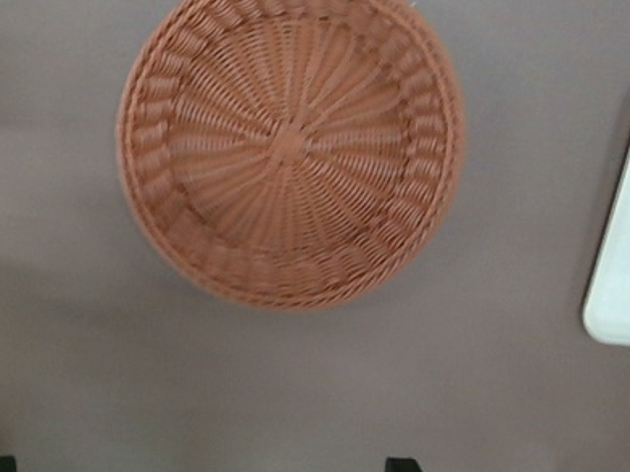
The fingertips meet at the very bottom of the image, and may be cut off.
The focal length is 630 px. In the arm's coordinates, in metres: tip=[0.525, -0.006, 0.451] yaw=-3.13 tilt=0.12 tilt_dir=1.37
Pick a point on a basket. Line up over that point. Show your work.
Basket: pixel (289, 126)
Where the gripper would land: (247, 192)
Gap right in the picture: about 0.039 m
Gap up in the picture: about 0.061 m
Picture right, in the arm's axes = (cos(yaw), sin(yaw)) = (cos(-3.13), sin(-3.13)) = (-1.000, -0.012)
Picture up, in the arm's axes = (-sin(yaw), cos(yaw)) = (0.012, -1.000)
Move = gap right * picture right + gap up * picture up = 0.039 * (-1.000, -0.012) + 0.061 * (0.012, -1.000) = (-0.038, -0.061) m
Goal = tip + move = (0.525, -0.006) + (-0.038, -0.061) = (0.487, -0.067) m
Length of the move = sqrt((-0.038)^2 + (-0.061)^2) = 0.072 m
Already lined up (within 0.02 m)? 0.072 >= 0.02, so no
